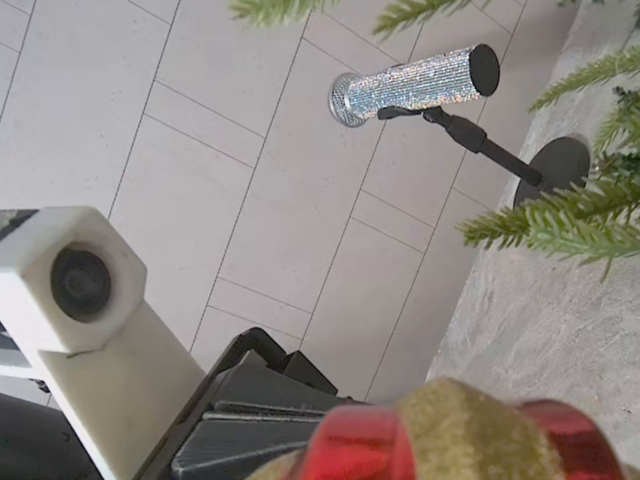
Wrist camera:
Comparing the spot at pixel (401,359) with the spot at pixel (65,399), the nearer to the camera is the spot at pixel (65,399).
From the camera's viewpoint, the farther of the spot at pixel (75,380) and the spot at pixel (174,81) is the spot at pixel (174,81).
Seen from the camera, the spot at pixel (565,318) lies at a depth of 53.8 centimeters.
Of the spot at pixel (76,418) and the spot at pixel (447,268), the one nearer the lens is the spot at pixel (76,418).
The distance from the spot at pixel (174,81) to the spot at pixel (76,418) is 60.1 centimeters.
